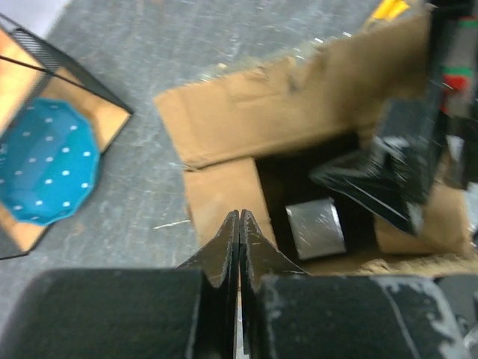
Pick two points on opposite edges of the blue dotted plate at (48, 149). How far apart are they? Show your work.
Physical size: about 19.0 cm
Opposite edges: (50, 99), (50, 223)
Apparent size = 223 - 99 = 124 px
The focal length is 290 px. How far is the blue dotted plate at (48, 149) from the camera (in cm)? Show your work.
Distance = focal length * physical size / apparent size = 290 * 19.0 / 124 = 44.4 cm
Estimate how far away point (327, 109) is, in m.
0.177
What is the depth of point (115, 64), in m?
0.474
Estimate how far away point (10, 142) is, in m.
0.472
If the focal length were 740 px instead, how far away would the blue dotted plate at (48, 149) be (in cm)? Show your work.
Distance = focal length * physical size / apparent size = 740 * 19.0 / 124 = 113.4 cm
